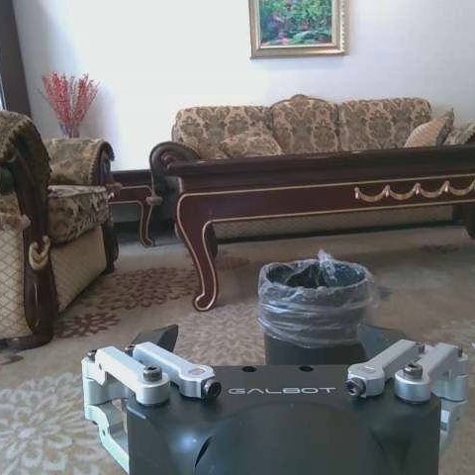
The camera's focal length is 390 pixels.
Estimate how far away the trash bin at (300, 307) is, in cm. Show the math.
Real size ~ 20.6 cm
Edge pixels: (258, 307), (370, 307)
Size in the image = 370 - 258 = 112 px
Distance = focal length * real size / size in the image = 390 * 20.6 / 112 = 71.7 cm
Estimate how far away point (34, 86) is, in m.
3.05
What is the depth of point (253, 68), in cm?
319.3
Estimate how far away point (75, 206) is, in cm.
132.9
